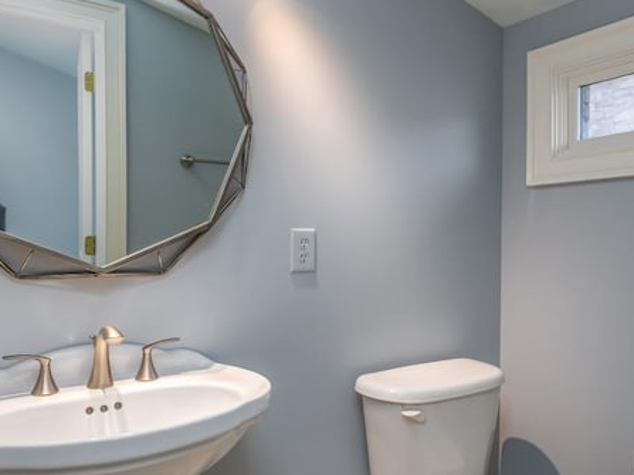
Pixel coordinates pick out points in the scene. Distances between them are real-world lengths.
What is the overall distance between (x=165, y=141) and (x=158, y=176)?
0.30 ft

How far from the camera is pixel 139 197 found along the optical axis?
1193mm

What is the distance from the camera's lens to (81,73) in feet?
3.71

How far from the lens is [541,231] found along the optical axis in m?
1.80

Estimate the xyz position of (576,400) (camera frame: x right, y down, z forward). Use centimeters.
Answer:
(87, 55, 167)

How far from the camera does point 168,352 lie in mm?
1192

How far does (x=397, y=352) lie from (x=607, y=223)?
0.79 metres

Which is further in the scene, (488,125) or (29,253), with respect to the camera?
(488,125)

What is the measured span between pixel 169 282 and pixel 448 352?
1022 millimetres

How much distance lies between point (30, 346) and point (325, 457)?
34.1 inches

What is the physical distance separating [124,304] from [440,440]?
950 mm

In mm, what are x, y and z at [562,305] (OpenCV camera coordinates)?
(844, 236, 1729)

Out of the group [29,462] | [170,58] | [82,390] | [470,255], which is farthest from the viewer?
[470,255]

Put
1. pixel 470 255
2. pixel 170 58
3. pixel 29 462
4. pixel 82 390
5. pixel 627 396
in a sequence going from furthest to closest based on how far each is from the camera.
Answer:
pixel 470 255
pixel 627 396
pixel 170 58
pixel 82 390
pixel 29 462

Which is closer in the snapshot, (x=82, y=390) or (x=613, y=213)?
(x=82, y=390)

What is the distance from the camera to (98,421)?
1012 mm

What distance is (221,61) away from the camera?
130 centimetres

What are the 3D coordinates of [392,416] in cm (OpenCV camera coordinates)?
(21, 51, 141)

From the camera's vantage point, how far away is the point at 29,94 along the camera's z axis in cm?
107

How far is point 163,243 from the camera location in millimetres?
1197

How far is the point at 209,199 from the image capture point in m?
1.27

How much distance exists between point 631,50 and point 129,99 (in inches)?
58.3
